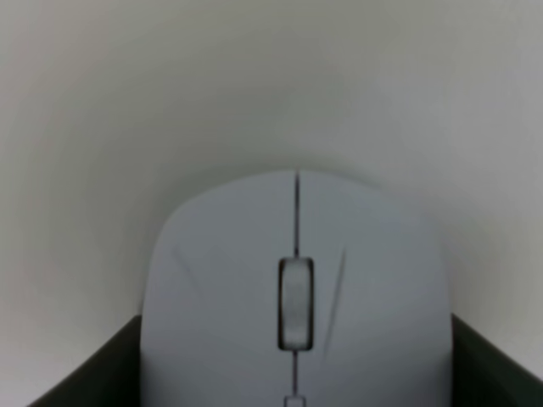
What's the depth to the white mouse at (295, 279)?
The white mouse at (295, 279) appears at a camera distance of 8.8cm.
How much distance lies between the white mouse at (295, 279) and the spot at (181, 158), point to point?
The estimated distance from the spot at (181, 158) to the white mouse at (295, 279) is 3.0cm.
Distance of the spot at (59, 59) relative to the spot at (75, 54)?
distance from the spot at (75, 54) to the spot at (59, 59) is roughly 0.3cm
